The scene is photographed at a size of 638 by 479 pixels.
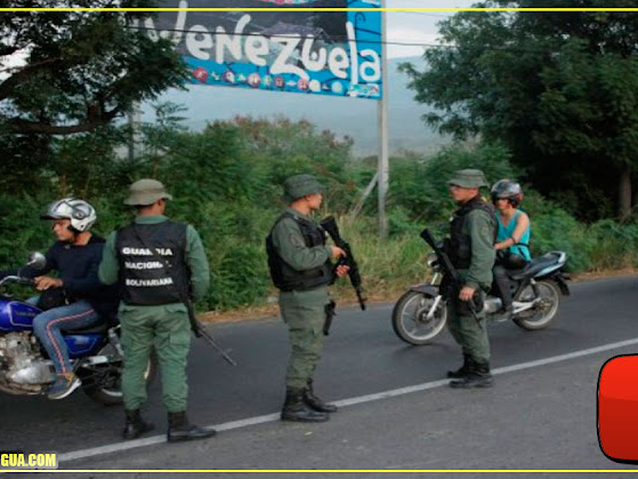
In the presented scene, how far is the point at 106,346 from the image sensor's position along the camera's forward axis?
19.3 ft

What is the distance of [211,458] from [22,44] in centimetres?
654

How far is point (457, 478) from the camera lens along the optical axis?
14.6 feet

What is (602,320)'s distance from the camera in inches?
364

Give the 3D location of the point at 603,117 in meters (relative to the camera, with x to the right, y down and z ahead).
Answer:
(5.54, -2.38, 15.88)

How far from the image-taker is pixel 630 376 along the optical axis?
10.3 feet

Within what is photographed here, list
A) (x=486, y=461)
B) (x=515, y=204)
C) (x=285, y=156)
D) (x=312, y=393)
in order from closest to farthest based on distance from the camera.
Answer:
(x=486, y=461) → (x=312, y=393) → (x=515, y=204) → (x=285, y=156)

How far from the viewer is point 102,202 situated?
1111 centimetres

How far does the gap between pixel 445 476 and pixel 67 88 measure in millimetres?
7723

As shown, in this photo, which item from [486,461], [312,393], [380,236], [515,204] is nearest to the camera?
[486,461]

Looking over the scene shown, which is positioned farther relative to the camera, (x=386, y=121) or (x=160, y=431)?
(x=386, y=121)

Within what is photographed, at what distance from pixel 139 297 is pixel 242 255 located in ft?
18.8

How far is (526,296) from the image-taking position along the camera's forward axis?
8773mm

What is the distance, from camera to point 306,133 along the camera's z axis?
21.6m

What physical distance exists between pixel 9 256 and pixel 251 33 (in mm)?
5803

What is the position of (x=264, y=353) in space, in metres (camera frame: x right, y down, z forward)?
(-0.51, 1.06, 7.67)

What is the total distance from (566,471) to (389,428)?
1.25 meters

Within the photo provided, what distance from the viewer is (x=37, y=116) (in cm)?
1068

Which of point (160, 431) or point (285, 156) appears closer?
point (160, 431)

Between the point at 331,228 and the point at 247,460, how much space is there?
5.15 feet

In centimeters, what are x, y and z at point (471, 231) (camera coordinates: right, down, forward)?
(115, -6, 615)

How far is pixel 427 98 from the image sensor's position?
62.8 feet

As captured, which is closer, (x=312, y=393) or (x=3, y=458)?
(x=3, y=458)
